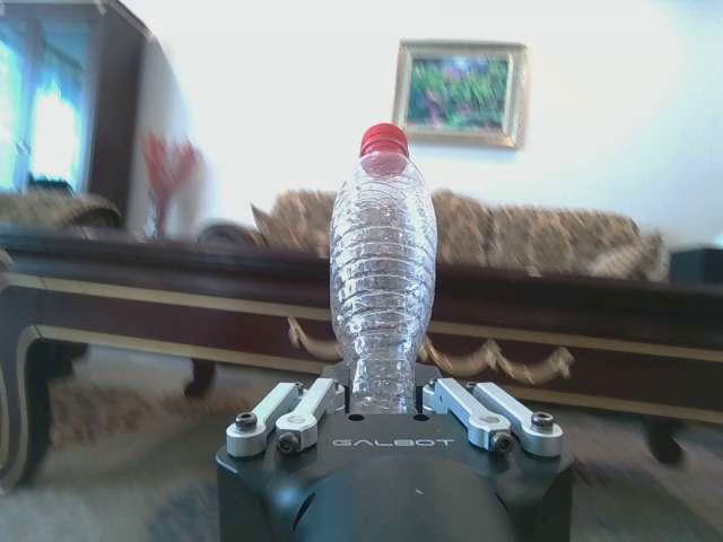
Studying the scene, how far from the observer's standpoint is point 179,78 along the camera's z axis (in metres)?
2.923

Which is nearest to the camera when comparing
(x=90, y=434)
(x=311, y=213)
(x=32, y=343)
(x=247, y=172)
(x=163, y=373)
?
(x=32, y=343)

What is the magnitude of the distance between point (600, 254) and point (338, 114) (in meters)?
1.702

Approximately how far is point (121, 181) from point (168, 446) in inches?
91.24

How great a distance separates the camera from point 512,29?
2605mm

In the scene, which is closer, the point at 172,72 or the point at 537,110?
the point at 537,110

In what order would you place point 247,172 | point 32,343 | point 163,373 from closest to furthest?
point 32,343 → point 163,373 → point 247,172

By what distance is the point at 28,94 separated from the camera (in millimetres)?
2639

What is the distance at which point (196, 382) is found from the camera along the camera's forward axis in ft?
4.795

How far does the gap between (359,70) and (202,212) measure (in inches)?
53.11

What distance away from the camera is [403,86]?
105.72 inches

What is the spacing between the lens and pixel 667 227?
7.941 feet

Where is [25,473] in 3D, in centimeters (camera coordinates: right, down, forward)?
(-60.8, 36.7, 80.7)

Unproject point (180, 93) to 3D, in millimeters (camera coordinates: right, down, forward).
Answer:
(-1167, -1211, 2918)

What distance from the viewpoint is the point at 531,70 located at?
2579mm

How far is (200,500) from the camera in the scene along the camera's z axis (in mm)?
832

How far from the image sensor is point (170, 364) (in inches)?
72.78

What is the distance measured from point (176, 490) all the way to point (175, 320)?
1.192 ft

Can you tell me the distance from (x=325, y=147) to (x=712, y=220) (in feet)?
7.323

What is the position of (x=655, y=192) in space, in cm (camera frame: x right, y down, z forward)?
(168.3, -46.2, 244.9)

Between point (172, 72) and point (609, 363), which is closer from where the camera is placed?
point (609, 363)

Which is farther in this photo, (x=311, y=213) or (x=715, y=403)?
(x=311, y=213)

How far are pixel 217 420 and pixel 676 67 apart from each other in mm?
2961
